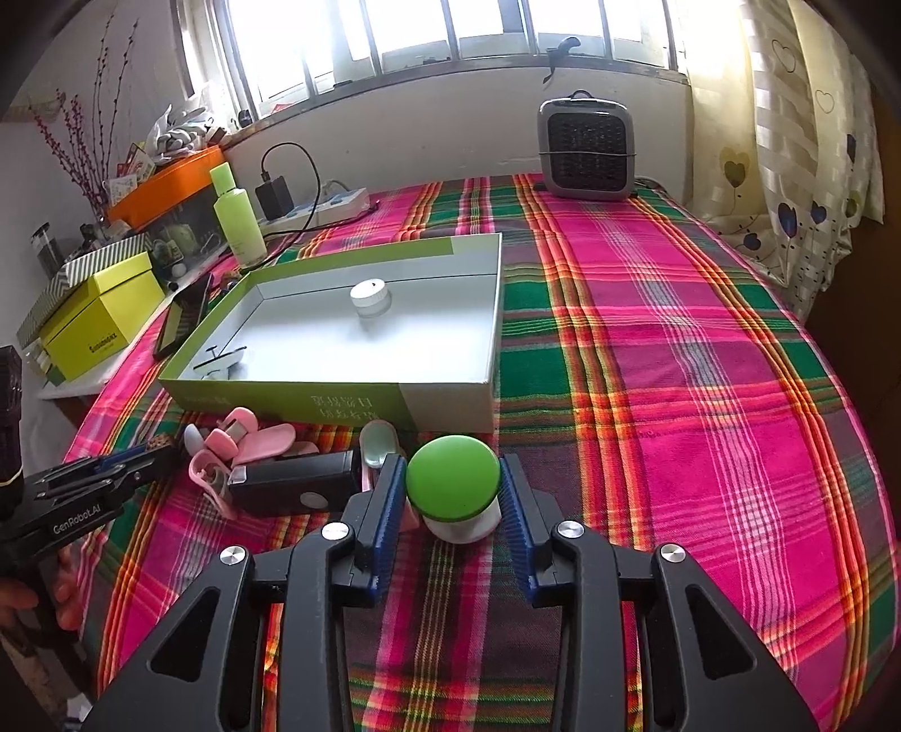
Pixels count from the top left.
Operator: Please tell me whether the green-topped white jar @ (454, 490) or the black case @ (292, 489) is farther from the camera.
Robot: the black case
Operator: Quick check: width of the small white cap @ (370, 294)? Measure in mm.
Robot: roughly 26 millimeters
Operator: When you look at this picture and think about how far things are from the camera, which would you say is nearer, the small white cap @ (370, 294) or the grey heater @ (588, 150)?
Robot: the small white cap
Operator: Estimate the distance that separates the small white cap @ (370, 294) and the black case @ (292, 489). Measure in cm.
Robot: roughly 14.7 centimeters
